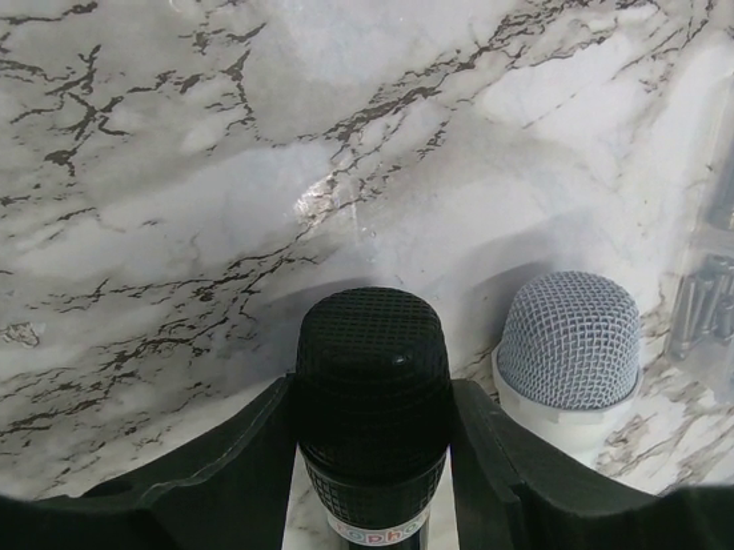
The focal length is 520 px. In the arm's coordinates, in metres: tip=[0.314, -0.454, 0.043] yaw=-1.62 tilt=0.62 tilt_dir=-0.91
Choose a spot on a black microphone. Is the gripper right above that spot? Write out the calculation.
Black microphone: pixel (373, 405)
Spot straight below the gripper: (379, 391)
Error right in the picture ≈ -0.011 m
Error up in the picture ≈ 0.011 m, after correcting for the viewing angle (in raw pixels, the point is below the landing spot)
Picture right, in the arm's axes = (cos(yaw), sin(yaw)) = (cos(-1.62), sin(-1.62)) = (-0.049, -0.999)
Picture up, in the arm's axes = (-sin(yaw), cos(yaw)) = (0.999, -0.049)
Move = error right × picture right + error up × picture up = -0.011 × (-0.049, -0.999) + 0.011 × (0.999, -0.049) = (0.012, 0.010) m
New position = tip + move = (0.314, -0.454) + (0.012, 0.010) = (0.326, -0.444) m
Distance to move = √(0.012² + 0.010²) = 0.016 m
Lined up (within 0.02 m)? 0.016 < 0.02, so yes
